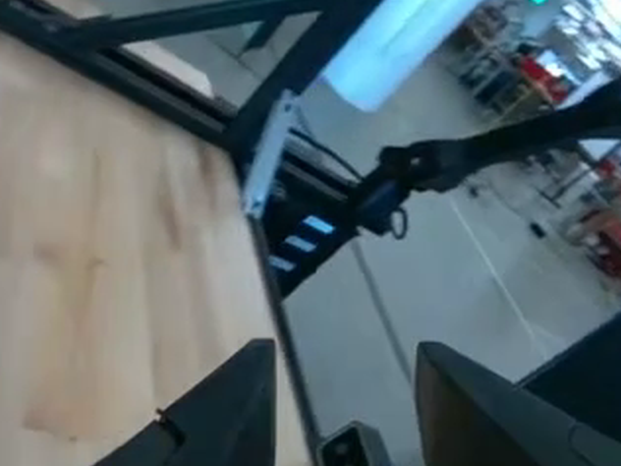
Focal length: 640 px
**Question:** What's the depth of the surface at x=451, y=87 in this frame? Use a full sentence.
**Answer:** The distance from the camera to the surface at x=451, y=87 comes out to 522.6 centimetres.

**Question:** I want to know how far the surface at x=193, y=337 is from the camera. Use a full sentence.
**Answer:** The range from the camera to the surface at x=193, y=337 is 56.1 centimetres.

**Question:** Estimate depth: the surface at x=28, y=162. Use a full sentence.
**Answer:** The surface at x=28, y=162 lies at roughly 58.5 centimetres from the camera.

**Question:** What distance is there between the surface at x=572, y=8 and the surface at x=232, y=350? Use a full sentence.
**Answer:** The surface at x=572, y=8 and the surface at x=232, y=350 sit about 522.5 centimetres from each other.

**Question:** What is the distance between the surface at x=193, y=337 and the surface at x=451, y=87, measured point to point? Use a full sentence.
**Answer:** Between the surface at x=193, y=337 and the surface at x=451, y=87, the distance is 498.8 centimetres.

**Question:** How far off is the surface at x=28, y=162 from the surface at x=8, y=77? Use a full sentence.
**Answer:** The surface at x=28, y=162 lies at a distance from the surface at x=8, y=77 of about 13.5 centimetres.

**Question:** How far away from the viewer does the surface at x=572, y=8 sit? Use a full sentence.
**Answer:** In this image, the depth of the surface at x=572, y=8 is roughly 500.9 centimetres.

